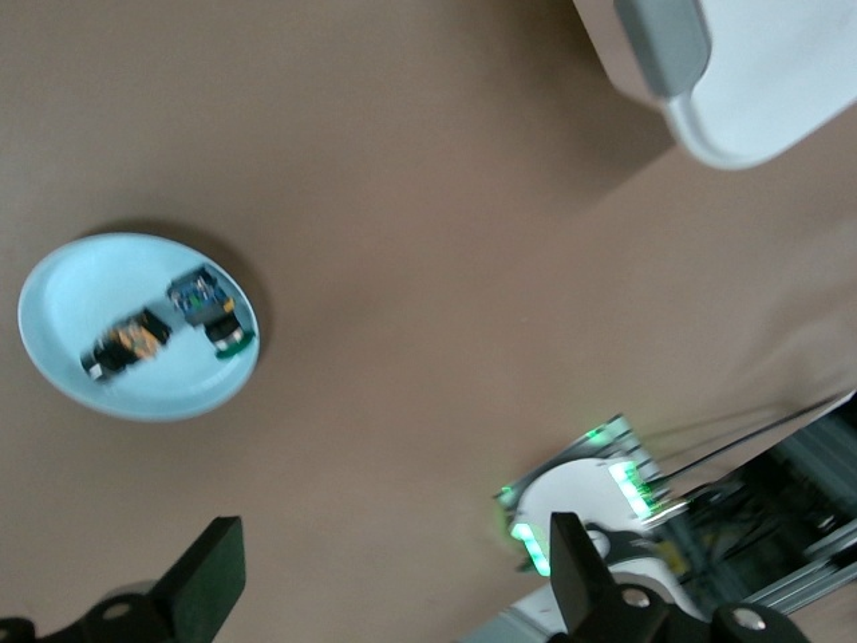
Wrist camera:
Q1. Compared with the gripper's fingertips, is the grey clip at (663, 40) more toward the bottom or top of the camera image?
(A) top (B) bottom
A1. (A) top

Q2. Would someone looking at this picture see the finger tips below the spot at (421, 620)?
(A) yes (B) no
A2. (B) no

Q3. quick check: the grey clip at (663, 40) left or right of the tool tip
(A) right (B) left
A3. (A) right

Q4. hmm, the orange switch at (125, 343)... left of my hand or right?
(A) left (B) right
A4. (A) left

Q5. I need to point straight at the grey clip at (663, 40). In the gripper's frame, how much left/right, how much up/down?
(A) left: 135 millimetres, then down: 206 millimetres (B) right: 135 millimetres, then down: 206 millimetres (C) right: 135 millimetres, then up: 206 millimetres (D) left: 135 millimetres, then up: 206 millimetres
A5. (C) right: 135 millimetres, then up: 206 millimetres

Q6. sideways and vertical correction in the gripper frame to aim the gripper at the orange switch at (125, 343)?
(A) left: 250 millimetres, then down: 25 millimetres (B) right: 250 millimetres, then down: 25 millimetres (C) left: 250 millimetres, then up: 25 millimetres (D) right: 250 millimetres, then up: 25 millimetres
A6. (C) left: 250 millimetres, then up: 25 millimetres

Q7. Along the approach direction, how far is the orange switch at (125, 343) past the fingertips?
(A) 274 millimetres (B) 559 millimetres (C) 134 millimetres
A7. (A) 274 millimetres

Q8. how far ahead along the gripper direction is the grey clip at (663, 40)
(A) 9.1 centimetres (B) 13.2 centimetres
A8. (B) 13.2 centimetres

